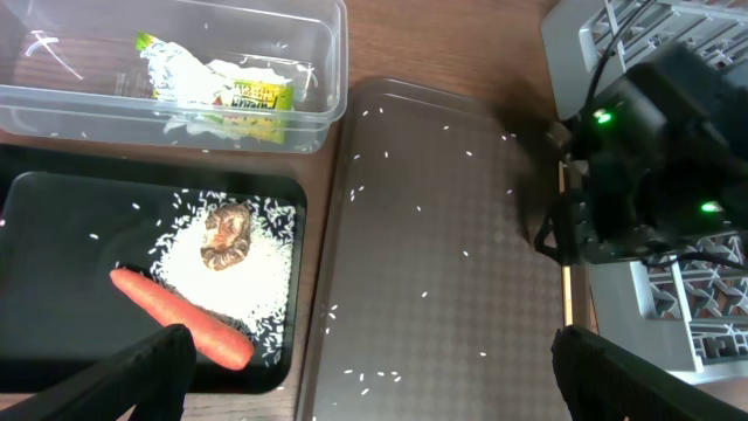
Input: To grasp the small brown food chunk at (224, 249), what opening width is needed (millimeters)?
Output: 38 millimeters
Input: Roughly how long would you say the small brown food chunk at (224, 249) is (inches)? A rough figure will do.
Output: 2 inches
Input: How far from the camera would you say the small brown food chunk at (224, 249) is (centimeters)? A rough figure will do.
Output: 33 centimeters
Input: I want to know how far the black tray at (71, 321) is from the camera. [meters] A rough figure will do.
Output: 0.31 meters
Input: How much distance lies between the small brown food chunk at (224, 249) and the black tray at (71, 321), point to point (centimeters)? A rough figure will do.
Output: 14 centimeters
